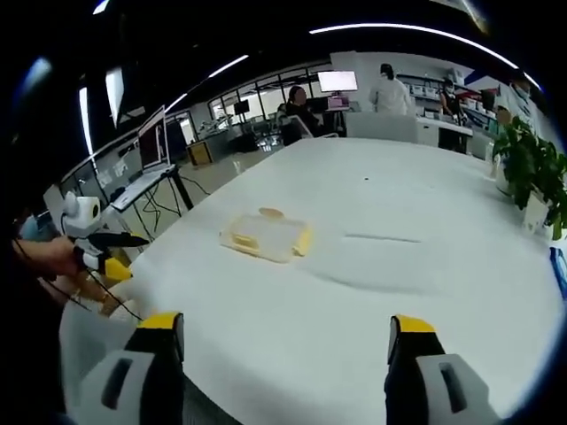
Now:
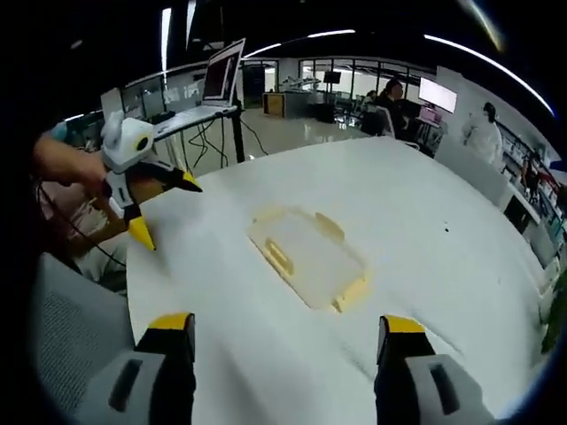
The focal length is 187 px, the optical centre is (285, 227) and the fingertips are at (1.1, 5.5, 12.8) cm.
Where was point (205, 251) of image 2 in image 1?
[192, 266]
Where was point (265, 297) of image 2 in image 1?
[246, 271]
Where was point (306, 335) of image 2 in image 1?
[284, 278]
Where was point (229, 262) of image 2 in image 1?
[212, 263]
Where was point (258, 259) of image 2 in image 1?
[231, 253]
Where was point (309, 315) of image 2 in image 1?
[280, 267]
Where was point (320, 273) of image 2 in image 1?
[277, 241]
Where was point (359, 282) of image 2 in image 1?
[304, 234]
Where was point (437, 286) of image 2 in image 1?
[369, 213]
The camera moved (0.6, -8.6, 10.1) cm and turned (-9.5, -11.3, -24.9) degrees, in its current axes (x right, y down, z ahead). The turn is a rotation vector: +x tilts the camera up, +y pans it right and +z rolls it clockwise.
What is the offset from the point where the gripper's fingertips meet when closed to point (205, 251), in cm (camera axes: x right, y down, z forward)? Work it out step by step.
Same point in image 1: (192, 266)
Lens distortion: small
Without the rotation = (192, 266) rotated by (9.5, 11.3, 24.9) degrees = (233, 202)
Parallax in y = 202 − 251 = -49 px
Pixels from centre = 202 − 227 = -25 px
Depth = (focal length × move down − pixels from centre × move ahead) / parallax = (187 × (-8.6) − (-25) × 10.1) / (-49) = (-1608.2 − (-252.5)) / (-49) = -1355.7 / (-49) = 27.7 cm
Right of the camera ≈ -12.8 cm
Down from the camera ≈ 3.9 cm
Offset = (right, down, depth) − fingertips = (-12.8, 3.9, 27.7) − (1.1, 5.5, 12.8) = (-13.9, -1.6, 14.9) cm
If I closed now, would that point be between the fingertips? no
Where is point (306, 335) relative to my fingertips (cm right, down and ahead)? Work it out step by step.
Same point in image 1: (284, 278)
Lens distortion: too large to triangulate
Depth ≈ 18.7 cm
Right of the camera ≈ 2.4 cm
Down from the camera ≈ 12.3 cm
Offset = (right, down, depth) − fingertips = (2.4, 12.3, 18.7) − (1.1, 5.5, 12.8) = (1.3, 6.8, 5.9) cm
If I closed now, would that point be between the fingertips? no
